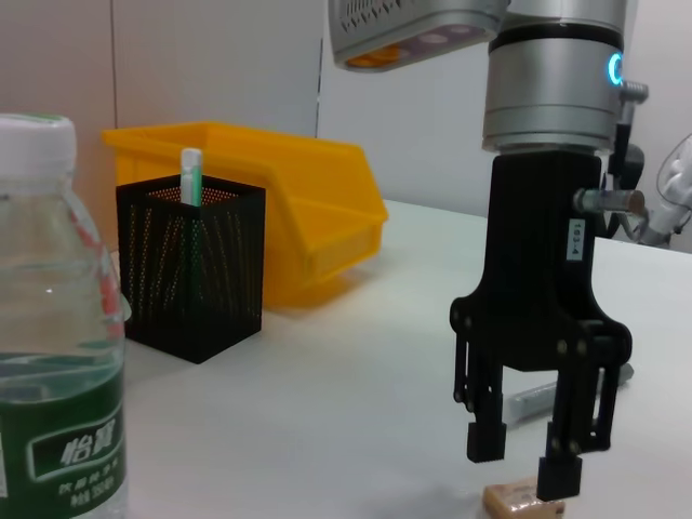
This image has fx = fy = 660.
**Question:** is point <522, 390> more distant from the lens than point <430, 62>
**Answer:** No.

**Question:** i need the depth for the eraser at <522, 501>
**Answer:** Approximately 315 mm.

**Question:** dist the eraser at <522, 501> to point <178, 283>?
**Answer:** Approximately 243 mm.

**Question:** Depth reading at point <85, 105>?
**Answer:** Approximately 574 mm.

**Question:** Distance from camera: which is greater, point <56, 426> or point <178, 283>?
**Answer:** Point <178, 283>.

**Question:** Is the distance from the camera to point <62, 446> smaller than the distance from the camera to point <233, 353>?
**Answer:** Yes.

